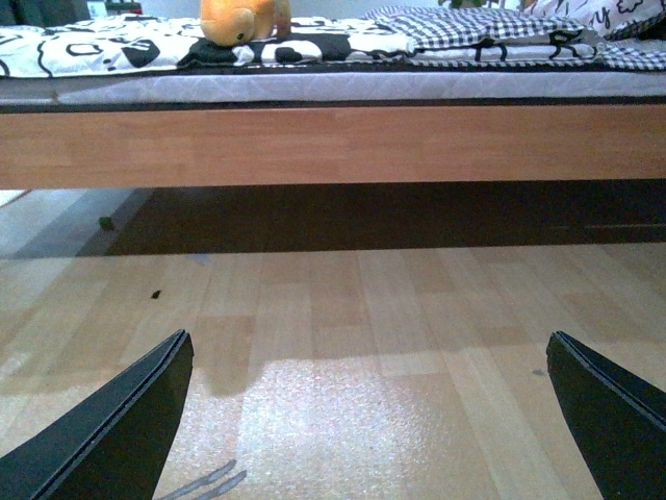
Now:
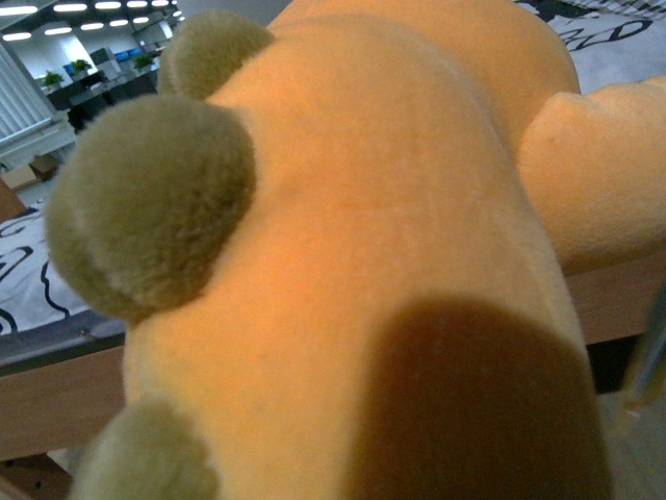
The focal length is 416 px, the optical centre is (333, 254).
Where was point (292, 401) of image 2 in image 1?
out of view
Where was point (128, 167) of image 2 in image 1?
out of view
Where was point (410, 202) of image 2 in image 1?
out of view
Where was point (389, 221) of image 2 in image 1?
out of view
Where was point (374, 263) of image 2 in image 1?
out of view
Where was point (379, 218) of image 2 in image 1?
out of view
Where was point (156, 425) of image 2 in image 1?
out of view
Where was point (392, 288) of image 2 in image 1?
out of view
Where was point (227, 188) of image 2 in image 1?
out of view
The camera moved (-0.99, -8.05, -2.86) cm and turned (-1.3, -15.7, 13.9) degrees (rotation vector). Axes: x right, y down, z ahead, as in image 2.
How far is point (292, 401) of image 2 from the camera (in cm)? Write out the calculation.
Match in image 1: out of view, so can't triangulate
Estimated depth ≈ 5.6 cm
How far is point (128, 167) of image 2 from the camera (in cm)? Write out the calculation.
Match in image 1: out of view, so can't triangulate
Estimated depth ≈ 5.6 cm
